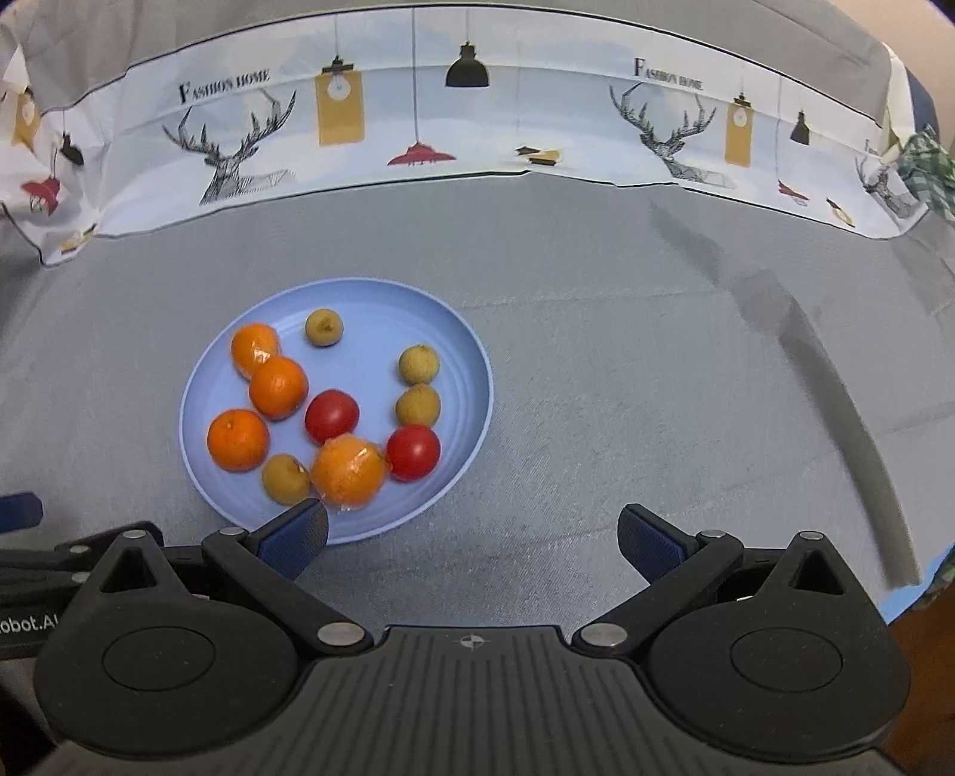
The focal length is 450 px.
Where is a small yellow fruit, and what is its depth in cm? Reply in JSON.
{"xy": [419, 405], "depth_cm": 25.3}
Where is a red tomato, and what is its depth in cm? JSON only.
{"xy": [412, 451], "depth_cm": 23.0}
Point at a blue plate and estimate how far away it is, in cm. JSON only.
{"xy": [386, 316], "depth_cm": 31.2}
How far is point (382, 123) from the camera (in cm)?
49.7
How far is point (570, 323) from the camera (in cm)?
33.3
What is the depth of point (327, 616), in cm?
6.1
